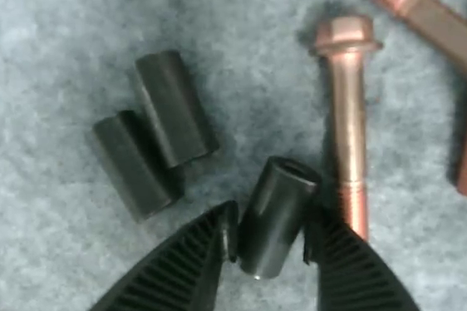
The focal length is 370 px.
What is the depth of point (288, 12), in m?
0.113
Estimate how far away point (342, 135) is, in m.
0.107
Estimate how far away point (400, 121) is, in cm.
10.9
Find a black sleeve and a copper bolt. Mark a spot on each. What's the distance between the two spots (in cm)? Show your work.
Black sleeve: at (280, 197), depth ≈ 10.7 cm
Copper bolt: at (349, 111), depth ≈ 10.5 cm
Gap across the image ≈ 3.1 cm
Depth gap = 10.7 - 10.5 = 0.2 cm
Distance = √(gap across the image² + depth gap²) = √(3.1² + 0.2²) = 3.1 cm
